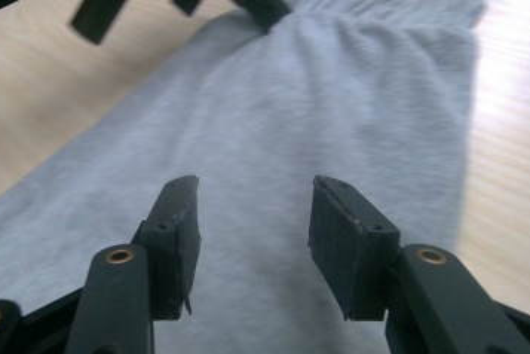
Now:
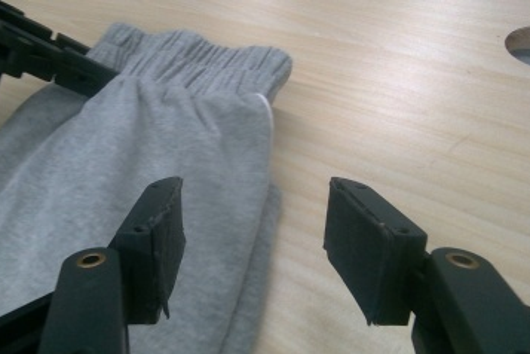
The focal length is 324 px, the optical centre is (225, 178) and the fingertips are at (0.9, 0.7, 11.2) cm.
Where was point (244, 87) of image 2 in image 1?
[444, 23]
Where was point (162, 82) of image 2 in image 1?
[352, 16]
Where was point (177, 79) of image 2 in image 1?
[367, 15]
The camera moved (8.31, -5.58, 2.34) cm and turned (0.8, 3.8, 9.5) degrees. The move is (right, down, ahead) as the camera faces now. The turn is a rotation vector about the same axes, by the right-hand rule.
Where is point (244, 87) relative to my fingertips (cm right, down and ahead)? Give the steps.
Match in image 1: (444, 23)
Lens distortion: small
Without the rotation = (444, 23) rotated by (-0.8, -3.8, -9.5) degrees = (386, 4)
Disparity in x = 386 - 244 = 142 px
Pixels from centre = 386 - 225 = 161 px
Depth = (focal length · move right - pixels from centre · move ahead) / disparity = (324 · 8.31 - 161 · 2.34) / 142 = (2692.44 - 376.74) / 142 = 2315.7 / 142 = 16.3 cm
Right of the camera = (x - centre x) · depth / focal length = (244 - 225) · 16.3 / 324 = 1.0 cm
Down from the camera = (y - centre y) · depth / focal length = (87 - 178) · 16.3 / 324 = -4.6 cm
From the fingertips = (right, down, depth) - fingertips = (1.0, -4.6, 16.3) - (0.9, 0.7, 11.2) = (0.1, -5.3, 5.1) cm
Would the fingertips close on that exact spot? no
